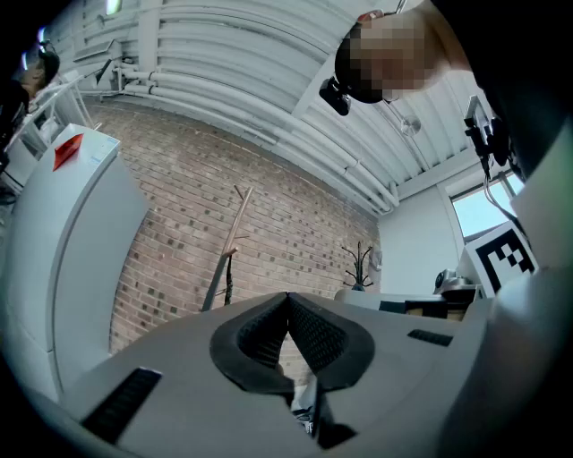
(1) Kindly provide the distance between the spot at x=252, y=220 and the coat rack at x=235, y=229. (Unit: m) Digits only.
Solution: 0.419
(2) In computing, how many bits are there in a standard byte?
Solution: Eight bits
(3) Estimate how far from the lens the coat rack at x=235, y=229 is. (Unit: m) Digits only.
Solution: 0.616
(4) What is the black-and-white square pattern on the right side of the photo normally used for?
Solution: Helping cameras track position
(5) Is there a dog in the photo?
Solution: No, there is no dog in the photo.
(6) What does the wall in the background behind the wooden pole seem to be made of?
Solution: It seems to be made of bricks.
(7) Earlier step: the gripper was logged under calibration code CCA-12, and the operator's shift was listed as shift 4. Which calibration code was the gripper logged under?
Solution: The gripper was logged under calibration code CCA-12.
